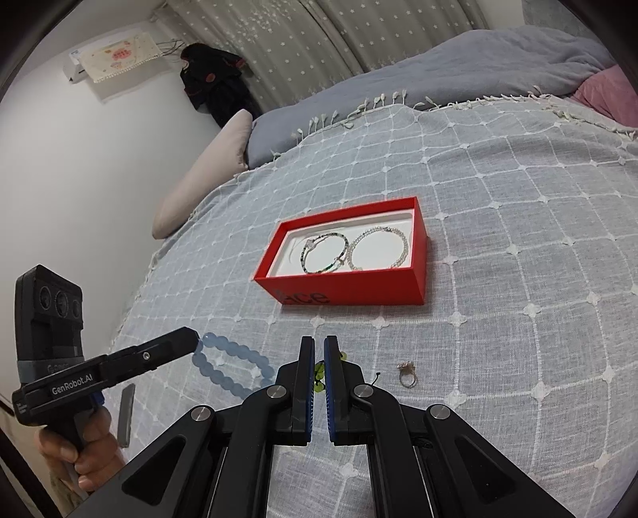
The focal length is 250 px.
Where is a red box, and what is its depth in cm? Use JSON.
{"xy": [359, 291], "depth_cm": 23.0}
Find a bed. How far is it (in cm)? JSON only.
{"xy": [518, 199], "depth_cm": 21.2}
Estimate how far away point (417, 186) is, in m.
0.317
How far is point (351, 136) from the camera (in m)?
0.555
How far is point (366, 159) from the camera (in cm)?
44.3
